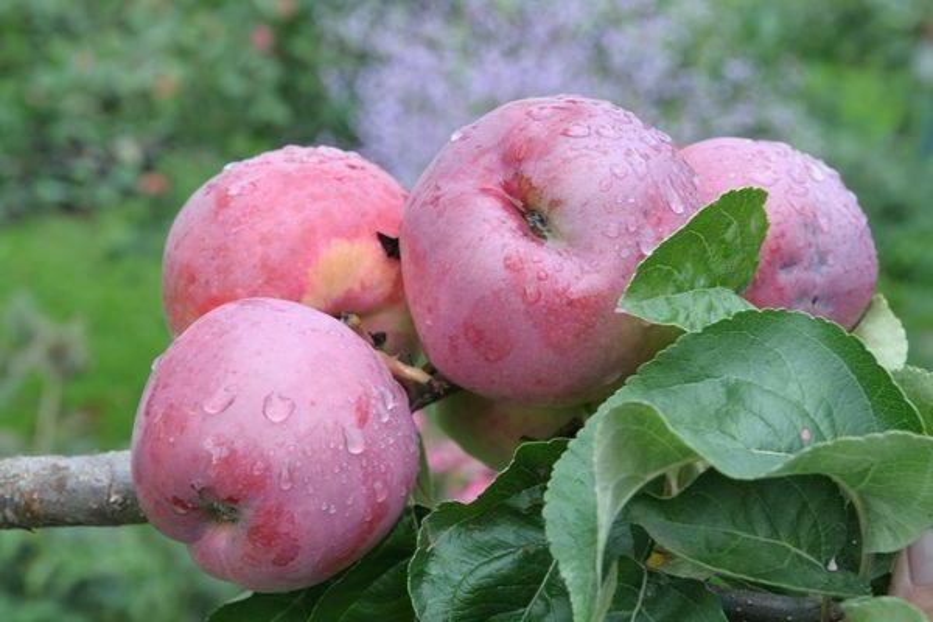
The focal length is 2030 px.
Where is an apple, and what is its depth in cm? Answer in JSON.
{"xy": [538, 246], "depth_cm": 53.7}
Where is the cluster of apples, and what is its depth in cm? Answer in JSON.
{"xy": [450, 290], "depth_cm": 54.0}
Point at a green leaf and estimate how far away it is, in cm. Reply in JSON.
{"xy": [754, 531], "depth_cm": 50.0}
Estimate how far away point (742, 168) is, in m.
0.577
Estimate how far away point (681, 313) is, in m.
0.517
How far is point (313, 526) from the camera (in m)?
0.518
